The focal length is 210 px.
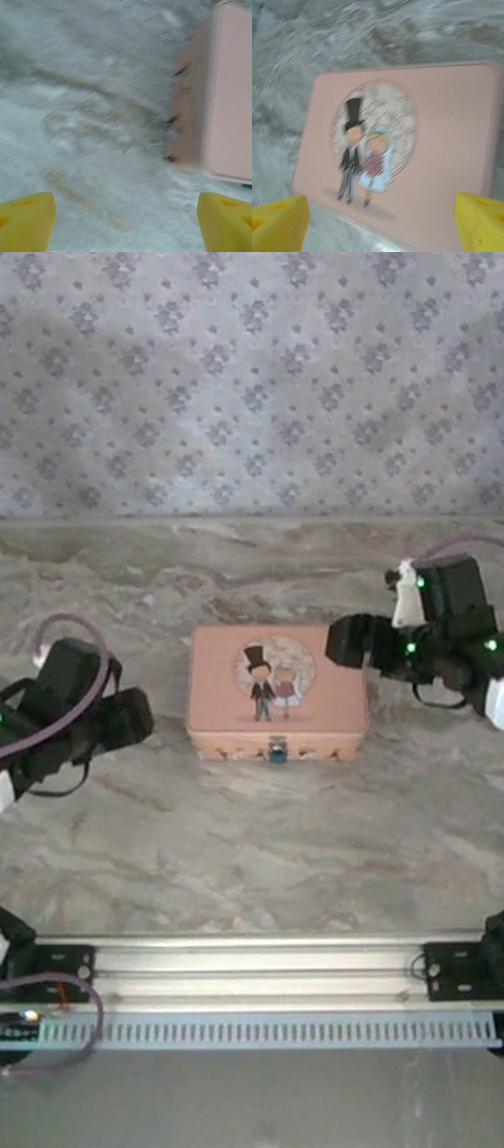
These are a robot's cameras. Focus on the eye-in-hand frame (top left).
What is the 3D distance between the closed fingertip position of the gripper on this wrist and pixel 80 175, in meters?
0.149

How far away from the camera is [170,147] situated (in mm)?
252

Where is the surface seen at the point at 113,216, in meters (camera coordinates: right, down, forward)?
(-0.015, 0.104, 0.236)

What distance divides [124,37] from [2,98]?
164 millimetres

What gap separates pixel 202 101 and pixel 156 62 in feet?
0.338

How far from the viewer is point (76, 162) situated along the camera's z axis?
23.2 cm

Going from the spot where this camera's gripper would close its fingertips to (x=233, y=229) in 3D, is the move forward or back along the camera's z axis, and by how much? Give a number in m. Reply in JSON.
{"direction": "back", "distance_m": 0.028}

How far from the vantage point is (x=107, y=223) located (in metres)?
0.234

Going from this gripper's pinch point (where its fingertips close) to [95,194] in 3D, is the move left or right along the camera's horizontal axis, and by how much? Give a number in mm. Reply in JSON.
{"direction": "left", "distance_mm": 34}

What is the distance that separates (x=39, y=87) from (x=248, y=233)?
22.9 cm

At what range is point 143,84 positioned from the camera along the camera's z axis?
0.266 metres

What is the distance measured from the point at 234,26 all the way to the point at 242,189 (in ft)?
0.695

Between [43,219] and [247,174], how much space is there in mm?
183

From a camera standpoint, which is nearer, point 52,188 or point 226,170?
point 226,170

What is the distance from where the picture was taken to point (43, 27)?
240mm

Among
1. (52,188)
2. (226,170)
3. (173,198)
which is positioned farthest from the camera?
(173,198)

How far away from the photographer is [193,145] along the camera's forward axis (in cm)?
20.0

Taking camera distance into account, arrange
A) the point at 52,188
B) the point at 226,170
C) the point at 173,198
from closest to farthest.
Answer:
the point at 226,170
the point at 52,188
the point at 173,198

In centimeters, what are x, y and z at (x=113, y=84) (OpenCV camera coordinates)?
(-1.5, -5.1, 25.5)

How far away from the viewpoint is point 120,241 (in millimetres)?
235

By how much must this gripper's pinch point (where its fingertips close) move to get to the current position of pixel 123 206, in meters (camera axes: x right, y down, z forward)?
(-0.002, 0.060, 0.148)

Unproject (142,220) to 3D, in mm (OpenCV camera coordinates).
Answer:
(19, 113, 245)

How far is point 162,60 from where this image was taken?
0.910 ft

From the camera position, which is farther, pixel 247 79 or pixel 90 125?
pixel 90 125

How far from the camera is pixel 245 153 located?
19.4 cm

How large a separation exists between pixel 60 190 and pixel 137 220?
0.317 ft
